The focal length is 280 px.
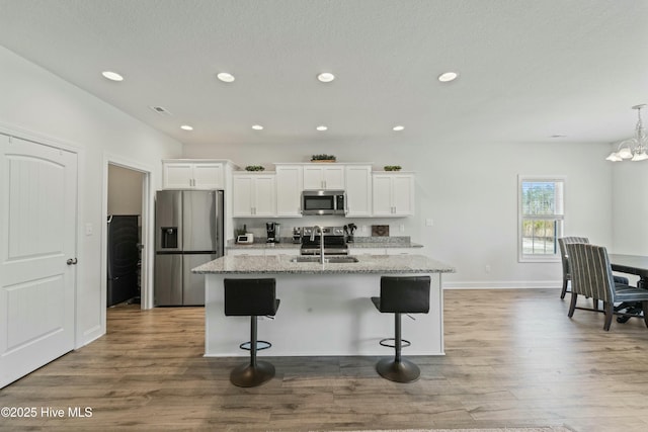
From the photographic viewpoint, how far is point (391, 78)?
2.66m

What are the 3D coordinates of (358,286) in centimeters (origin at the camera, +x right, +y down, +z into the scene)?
(34, 69, 267)

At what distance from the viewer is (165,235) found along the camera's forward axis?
4.13 m

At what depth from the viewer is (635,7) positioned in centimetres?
175

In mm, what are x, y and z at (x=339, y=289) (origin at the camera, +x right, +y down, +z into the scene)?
(152, 714, 2664)

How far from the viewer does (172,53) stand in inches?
87.8

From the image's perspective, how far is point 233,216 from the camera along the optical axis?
15.4 ft

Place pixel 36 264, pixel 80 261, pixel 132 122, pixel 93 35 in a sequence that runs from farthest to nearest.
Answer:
pixel 132 122 > pixel 80 261 > pixel 36 264 > pixel 93 35

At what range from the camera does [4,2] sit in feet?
5.64

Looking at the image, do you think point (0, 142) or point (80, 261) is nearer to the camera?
point (0, 142)

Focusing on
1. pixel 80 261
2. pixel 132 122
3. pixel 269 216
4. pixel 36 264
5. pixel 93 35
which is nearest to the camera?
pixel 93 35

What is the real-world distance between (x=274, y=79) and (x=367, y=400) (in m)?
2.86

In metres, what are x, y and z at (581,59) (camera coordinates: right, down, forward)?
(2.18, -1.33, 2.33)

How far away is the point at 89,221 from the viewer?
2.99m

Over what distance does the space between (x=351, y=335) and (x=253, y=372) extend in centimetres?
94

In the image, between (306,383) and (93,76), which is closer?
(306,383)

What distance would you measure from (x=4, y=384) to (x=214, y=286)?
1660 millimetres

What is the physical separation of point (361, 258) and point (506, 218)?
3.66 metres

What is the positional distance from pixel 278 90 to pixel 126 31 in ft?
4.37

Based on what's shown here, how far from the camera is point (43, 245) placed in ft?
8.08

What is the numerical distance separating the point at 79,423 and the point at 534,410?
120 inches

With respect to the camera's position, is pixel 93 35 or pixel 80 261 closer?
pixel 93 35

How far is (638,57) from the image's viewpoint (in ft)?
7.52
